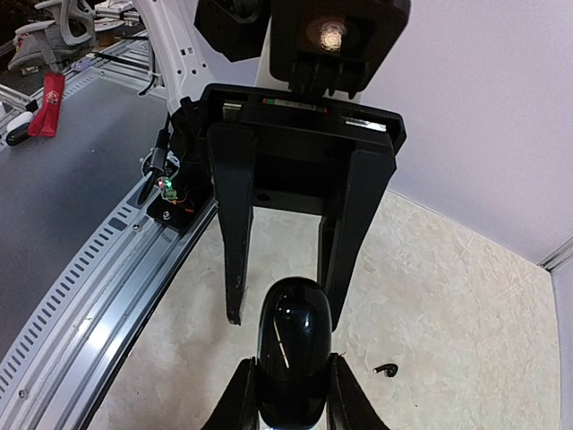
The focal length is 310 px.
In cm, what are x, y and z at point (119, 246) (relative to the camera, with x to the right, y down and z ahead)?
(-22.7, 4.5, 36.8)

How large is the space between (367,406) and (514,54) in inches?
20.11

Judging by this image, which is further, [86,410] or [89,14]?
[89,14]

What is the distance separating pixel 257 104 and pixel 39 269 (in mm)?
393

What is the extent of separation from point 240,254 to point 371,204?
5.6 cm

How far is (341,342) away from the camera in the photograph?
357 millimetres

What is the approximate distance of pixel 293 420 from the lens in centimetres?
7.8

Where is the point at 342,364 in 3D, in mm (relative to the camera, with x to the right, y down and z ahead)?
(17, 46, 85)

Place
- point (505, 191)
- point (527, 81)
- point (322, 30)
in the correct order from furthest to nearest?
point (505, 191) > point (527, 81) > point (322, 30)

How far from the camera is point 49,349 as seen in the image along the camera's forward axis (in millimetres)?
262

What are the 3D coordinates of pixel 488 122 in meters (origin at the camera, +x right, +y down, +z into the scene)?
(0.341, -0.155, 0.427)

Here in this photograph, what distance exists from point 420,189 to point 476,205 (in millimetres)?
129

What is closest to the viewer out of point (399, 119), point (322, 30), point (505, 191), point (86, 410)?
point (322, 30)

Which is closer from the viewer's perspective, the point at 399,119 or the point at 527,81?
the point at 399,119

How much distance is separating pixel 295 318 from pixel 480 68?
486 mm

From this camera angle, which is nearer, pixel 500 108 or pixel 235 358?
pixel 235 358

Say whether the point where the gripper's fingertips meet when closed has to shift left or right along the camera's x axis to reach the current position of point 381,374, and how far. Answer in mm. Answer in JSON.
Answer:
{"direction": "right", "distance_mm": 118}

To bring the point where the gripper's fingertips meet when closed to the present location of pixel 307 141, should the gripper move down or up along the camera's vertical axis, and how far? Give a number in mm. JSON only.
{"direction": "up", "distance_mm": 84}

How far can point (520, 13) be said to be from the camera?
0.28 meters

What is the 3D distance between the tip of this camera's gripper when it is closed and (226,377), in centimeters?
25.8

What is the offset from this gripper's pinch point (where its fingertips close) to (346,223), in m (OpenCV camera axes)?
(0.022, -0.049, 0.027)

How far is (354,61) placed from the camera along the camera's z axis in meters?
0.08

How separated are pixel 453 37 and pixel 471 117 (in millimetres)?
143

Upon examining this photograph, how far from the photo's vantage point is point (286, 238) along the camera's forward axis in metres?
0.44

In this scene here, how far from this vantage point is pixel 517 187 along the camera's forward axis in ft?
1.58

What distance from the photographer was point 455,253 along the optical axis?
1.608 ft

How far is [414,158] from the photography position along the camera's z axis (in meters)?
0.54
